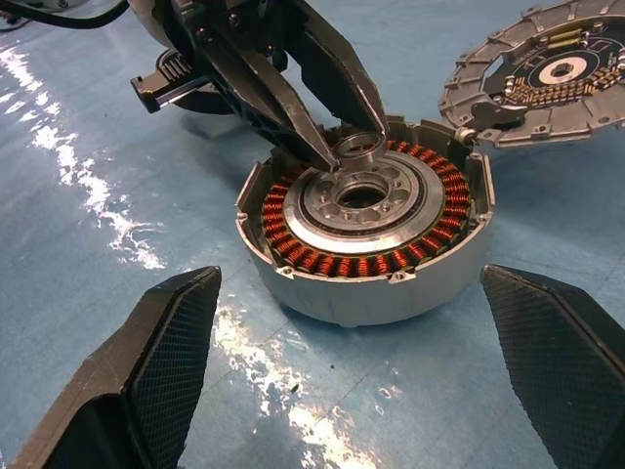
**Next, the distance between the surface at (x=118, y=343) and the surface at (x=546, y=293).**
The real-world distance between the surface at (x=118, y=343) and the surface at (x=546, y=293) is approximately 80 millimetres.

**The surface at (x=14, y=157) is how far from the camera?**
The surface at (x=14, y=157) is at a depth of 296 millimetres.

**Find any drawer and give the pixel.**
I can't find the drawer in this picture.

